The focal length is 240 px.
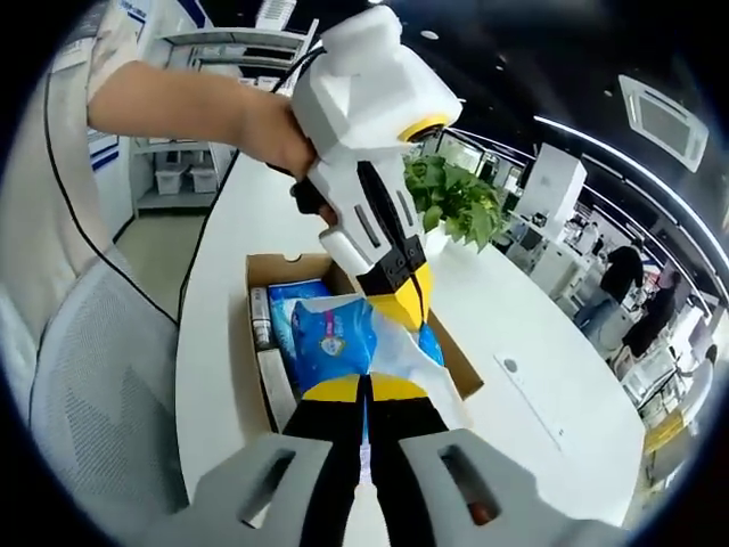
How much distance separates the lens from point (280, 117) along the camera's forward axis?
0.12 metres

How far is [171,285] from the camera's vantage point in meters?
1.19

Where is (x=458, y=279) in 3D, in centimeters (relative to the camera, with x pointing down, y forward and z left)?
(3.2, 67.0, -27.7)

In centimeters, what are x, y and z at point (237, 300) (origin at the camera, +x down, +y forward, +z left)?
(5.5, 37.5, 22.2)

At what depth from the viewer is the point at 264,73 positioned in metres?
2.42

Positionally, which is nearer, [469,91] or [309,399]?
[309,399]

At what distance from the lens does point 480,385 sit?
12.17 inches

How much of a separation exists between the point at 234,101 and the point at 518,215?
12.043ft

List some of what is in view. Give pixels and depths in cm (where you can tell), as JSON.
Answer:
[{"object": "grey mesh chair", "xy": [104, 398]}, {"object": "potted plant", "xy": [450, 199], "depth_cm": 60.7}, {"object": "open cardboard shoe box", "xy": [257, 271], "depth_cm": 36.4}, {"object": "flat white carton", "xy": [278, 388], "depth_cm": 21.8}, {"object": "small tube", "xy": [260, 301], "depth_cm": 35.2}, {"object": "blue soft pack", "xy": [333, 337], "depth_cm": 14.1}]

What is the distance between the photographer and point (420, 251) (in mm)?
173

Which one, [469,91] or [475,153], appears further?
[475,153]

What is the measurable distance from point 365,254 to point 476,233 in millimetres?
587

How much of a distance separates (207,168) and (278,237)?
2.17 m

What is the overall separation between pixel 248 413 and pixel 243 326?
0.14 meters

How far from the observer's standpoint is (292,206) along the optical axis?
0.76m

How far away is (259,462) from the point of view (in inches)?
1.80

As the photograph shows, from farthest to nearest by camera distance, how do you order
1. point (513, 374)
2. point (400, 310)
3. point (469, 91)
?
1. point (469, 91)
2. point (513, 374)
3. point (400, 310)

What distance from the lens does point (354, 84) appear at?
0.09m
